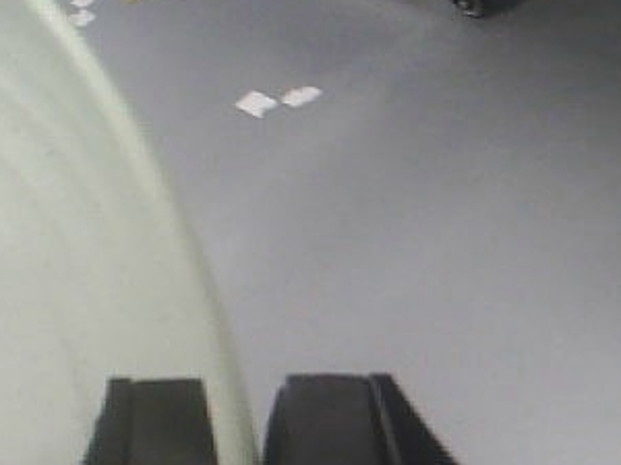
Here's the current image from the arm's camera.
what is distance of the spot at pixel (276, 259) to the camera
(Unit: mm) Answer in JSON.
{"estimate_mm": 1506}
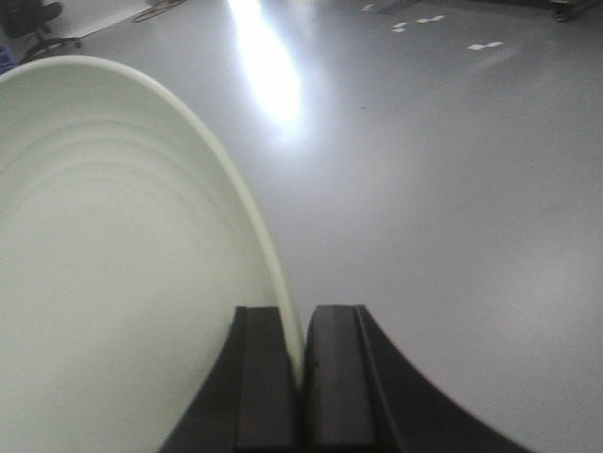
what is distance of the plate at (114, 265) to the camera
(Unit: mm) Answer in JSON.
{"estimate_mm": 175}
